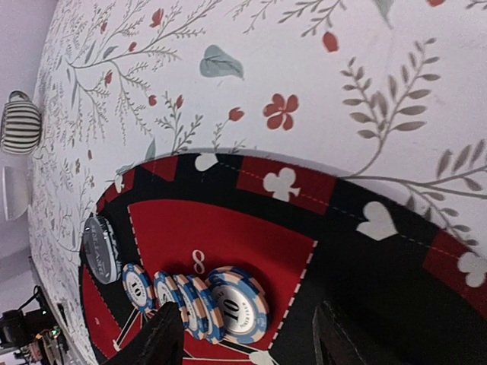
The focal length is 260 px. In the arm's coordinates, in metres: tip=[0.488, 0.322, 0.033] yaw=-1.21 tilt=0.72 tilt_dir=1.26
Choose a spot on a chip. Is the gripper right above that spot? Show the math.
Chip: at (215, 334)
Spot straight below the gripper: (265, 300)
Gap right in the picture ≈ -0.024 m
Gap up in the picture ≈ -0.023 m
Picture right, in the arm's axes = (cos(yaw), sin(yaw)) = (cos(-1.21), sin(-1.21)) = (0.353, -0.936)
Picture up, in the arm's axes = (-sin(yaw), cos(yaw)) = (0.936, 0.353)
Move = gap right × picture right + gap up × picture up = -0.024 × (0.353, -0.936) + (-0.023) × (0.936, 0.353) = (-0.030, 0.014) m
New position = tip + move = (0.488, 0.322) + (-0.030, 0.014) = (0.458, 0.336) m
Length of the move = √((-0.030)² + 0.014²) = 0.033 m
Lined up (within 0.02 m)? 0.033 ≥ 0.02, so no
